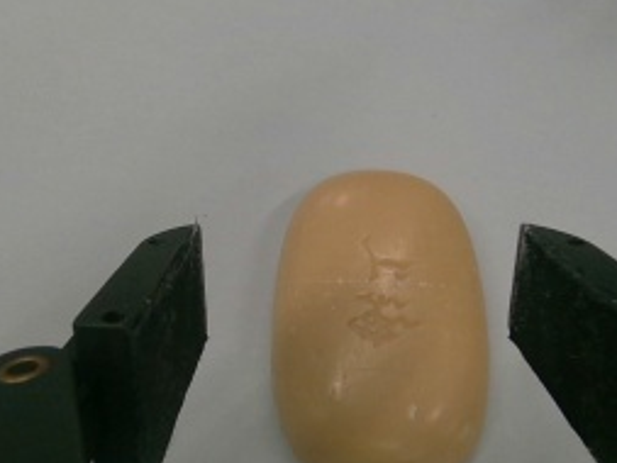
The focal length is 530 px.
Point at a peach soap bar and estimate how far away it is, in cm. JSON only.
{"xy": [381, 327], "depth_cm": 13.3}
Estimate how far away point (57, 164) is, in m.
0.193
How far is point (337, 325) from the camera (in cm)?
13.5
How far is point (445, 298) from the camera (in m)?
0.137
